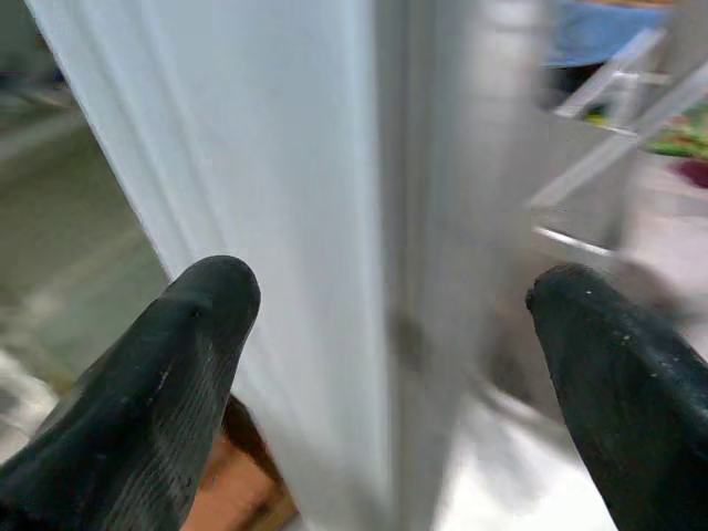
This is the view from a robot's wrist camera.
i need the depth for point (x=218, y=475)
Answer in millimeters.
726 mm.
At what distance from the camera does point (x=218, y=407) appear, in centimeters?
8.2 cm.
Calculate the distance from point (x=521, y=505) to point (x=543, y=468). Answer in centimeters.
7.5 cm.
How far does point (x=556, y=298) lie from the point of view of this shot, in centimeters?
9.0 cm.
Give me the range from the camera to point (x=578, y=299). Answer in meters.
0.082 m.
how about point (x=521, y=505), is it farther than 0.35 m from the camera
Yes.
